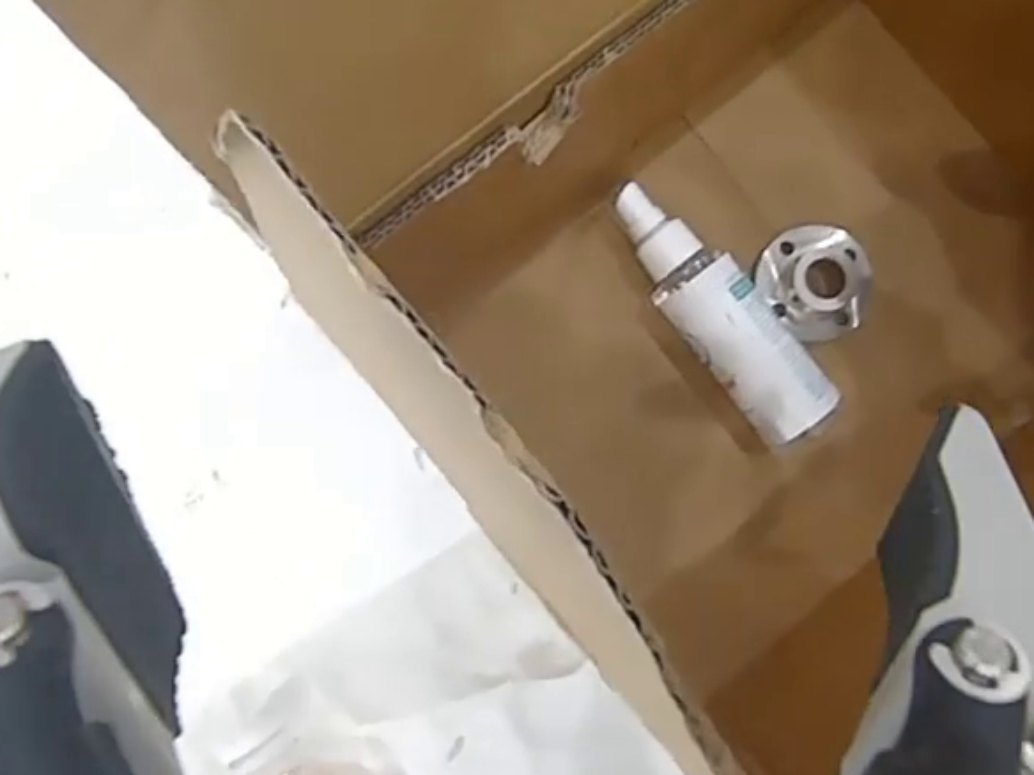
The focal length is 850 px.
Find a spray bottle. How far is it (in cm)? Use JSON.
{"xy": [756, 360], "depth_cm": 36.7}
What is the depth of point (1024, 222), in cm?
41.4
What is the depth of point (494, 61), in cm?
23.5
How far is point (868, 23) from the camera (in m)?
0.420
